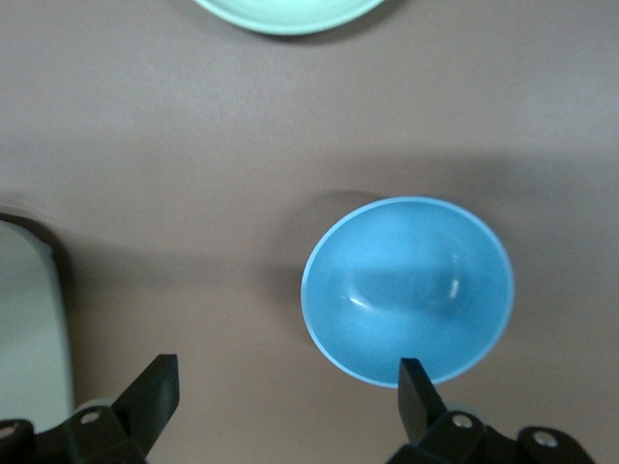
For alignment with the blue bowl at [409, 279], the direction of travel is right.
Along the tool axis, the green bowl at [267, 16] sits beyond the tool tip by 10 centimeters.
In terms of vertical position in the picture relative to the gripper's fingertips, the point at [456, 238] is further up.
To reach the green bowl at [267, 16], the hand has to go left.
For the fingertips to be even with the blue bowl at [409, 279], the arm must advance 13 centimeters.
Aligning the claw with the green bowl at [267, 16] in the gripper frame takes 2 centimeters to the left and 20 centimeters up.
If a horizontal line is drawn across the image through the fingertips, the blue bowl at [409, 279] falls above it.
